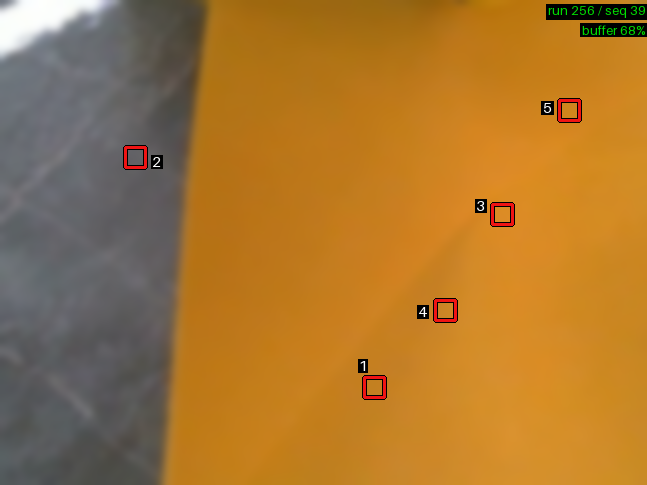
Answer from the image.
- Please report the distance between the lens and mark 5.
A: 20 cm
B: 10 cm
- B
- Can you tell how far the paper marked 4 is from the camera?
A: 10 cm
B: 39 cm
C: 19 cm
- A
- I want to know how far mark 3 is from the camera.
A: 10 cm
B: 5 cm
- A
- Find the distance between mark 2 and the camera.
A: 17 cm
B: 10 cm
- B
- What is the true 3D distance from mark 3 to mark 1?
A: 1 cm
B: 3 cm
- B
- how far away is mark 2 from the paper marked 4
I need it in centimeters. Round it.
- 5 cm
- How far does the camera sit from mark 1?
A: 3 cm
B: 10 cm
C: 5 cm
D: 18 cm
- B
